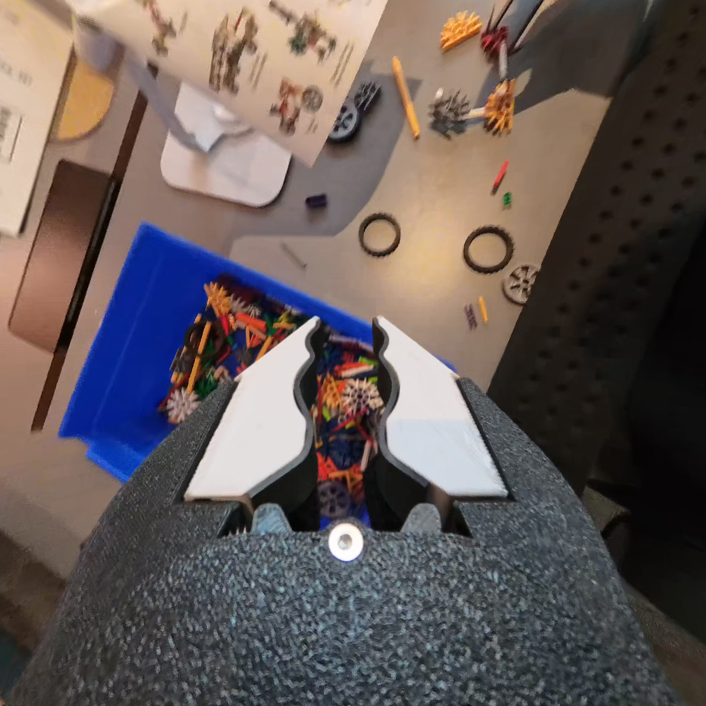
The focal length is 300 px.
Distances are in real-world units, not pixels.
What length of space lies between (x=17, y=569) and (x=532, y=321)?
210.1 centimetres

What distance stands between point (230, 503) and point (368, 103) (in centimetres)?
38.4

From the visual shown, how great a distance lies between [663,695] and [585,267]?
290 mm

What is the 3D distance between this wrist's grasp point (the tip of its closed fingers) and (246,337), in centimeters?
22.0

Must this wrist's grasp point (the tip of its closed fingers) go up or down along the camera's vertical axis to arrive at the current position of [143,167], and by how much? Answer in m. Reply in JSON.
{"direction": "up", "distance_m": 0.219}

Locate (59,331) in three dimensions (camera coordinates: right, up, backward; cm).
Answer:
(-39.7, 2.9, -40.0)

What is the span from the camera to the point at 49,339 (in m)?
0.403

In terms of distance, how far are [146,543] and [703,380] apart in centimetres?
35.7

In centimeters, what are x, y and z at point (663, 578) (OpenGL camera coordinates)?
(34.6, -25.2, -33.0)

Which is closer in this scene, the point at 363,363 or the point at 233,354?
the point at 363,363

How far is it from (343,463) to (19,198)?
315 mm

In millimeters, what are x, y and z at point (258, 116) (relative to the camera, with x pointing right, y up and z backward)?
(-67, 167, -210)

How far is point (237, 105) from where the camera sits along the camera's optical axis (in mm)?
204

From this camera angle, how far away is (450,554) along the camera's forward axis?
50 mm

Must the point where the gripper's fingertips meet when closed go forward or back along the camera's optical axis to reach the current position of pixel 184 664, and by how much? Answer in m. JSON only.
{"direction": "back", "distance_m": 0.113}

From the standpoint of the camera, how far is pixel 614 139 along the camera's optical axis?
9.89 inches

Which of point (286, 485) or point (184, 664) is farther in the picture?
point (286, 485)

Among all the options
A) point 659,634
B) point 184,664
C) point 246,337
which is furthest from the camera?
point 659,634

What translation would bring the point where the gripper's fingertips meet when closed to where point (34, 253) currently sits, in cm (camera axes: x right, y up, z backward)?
(-44.1, 12.2, -25.8)

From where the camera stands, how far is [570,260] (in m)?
0.256

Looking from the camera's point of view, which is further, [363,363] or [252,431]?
[363,363]

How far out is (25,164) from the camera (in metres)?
0.180

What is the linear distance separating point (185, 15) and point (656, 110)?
35.4 centimetres

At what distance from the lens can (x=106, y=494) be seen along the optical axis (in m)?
0.382

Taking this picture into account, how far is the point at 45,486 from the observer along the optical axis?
0.403 metres

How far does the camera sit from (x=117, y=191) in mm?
390

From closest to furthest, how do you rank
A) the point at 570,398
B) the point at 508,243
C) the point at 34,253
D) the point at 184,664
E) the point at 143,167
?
the point at 184,664, the point at 570,398, the point at 508,243, the point at 143,167, the point at 34,253
